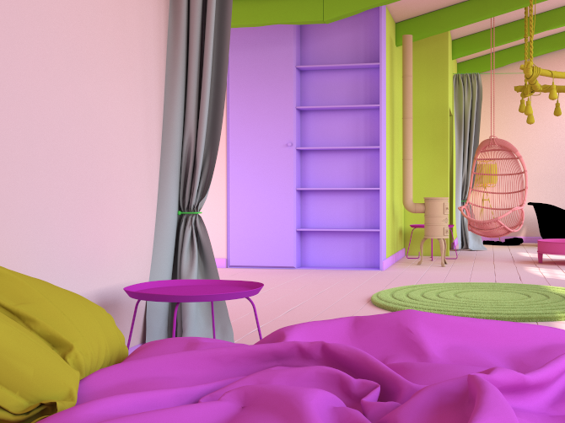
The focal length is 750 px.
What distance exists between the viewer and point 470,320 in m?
2.20

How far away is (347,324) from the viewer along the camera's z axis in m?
2.23

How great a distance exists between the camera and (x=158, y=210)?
3964mm

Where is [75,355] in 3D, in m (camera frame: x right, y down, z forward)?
(-0.55, 0.38, 2.03)

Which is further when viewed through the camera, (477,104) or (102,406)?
(477,104)

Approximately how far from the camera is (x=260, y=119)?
8704mm

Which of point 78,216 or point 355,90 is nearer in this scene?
point 78,216

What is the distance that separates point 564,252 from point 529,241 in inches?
177

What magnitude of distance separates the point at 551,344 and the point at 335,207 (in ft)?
21.6

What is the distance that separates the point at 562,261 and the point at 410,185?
226cm

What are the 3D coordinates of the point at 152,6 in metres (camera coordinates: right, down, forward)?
(-0.67, -1.06, 3.89)

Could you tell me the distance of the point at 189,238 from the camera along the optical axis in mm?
4041

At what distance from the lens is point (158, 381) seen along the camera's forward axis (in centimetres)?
187

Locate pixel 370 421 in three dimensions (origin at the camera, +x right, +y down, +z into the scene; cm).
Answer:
(18, 44, 156)

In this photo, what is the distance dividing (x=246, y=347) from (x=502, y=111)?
12144mm

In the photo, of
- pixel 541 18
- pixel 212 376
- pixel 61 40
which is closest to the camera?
pixel 212 376

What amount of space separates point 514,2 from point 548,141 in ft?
14.9

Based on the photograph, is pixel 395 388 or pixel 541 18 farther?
pixel 541 18

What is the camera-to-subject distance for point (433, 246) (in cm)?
1038

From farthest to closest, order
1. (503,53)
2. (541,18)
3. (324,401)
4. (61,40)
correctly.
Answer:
1. (503,53)
2. (541,18)
3. (61,40)
4. (324,401)

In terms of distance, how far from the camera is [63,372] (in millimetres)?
1774

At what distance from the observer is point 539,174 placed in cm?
1305

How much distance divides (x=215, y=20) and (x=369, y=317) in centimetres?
245
